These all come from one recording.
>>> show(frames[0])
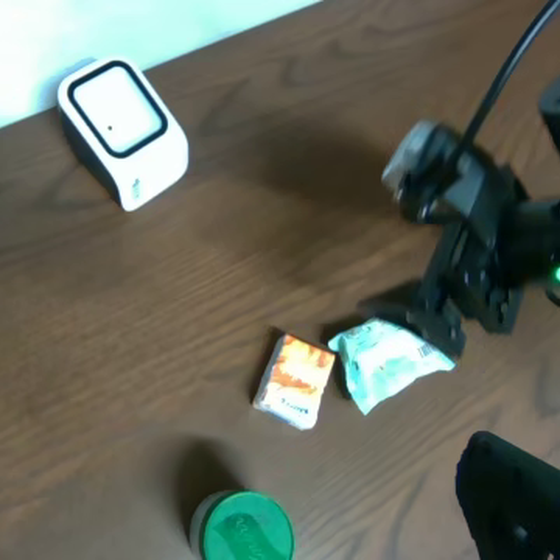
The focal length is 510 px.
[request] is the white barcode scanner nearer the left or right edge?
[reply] Left
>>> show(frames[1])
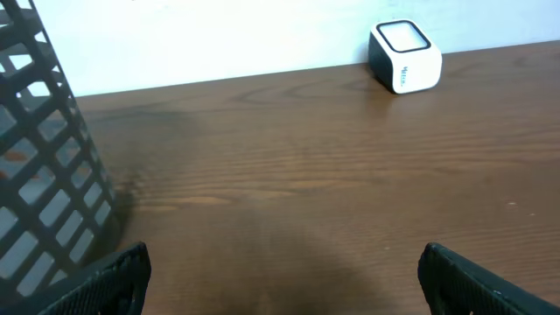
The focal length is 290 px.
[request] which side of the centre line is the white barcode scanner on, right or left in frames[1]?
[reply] Right
